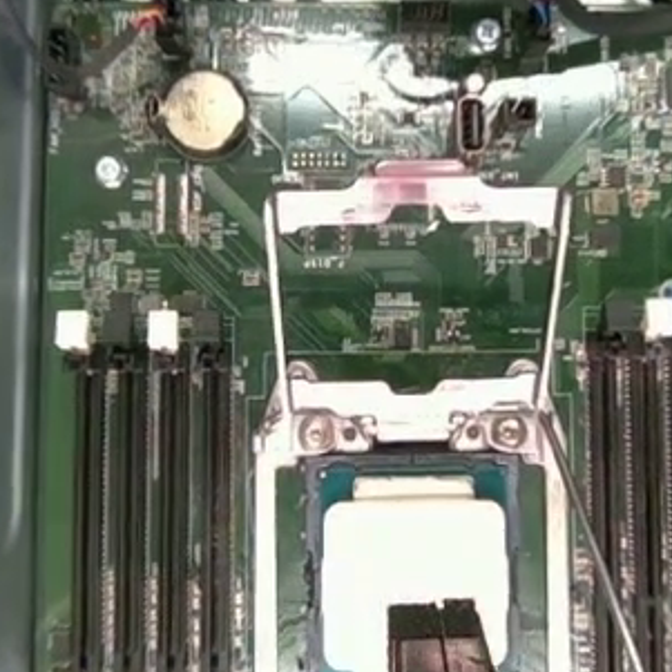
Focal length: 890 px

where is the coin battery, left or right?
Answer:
Left.
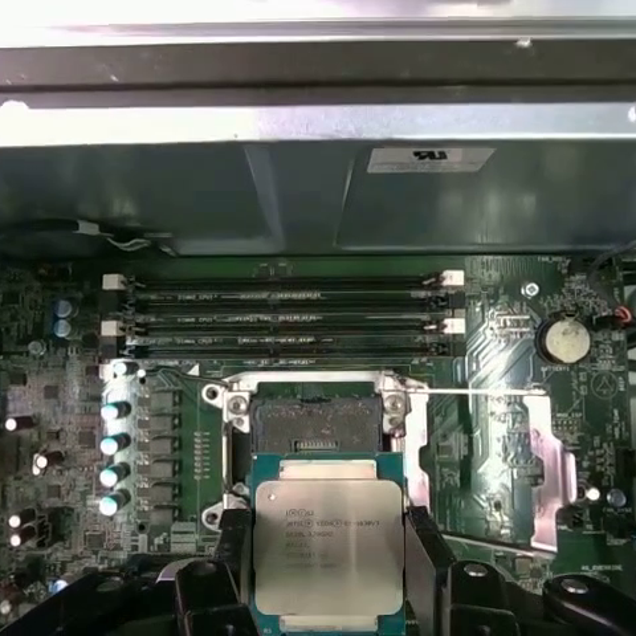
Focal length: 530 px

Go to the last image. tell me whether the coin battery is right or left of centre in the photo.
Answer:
Right.
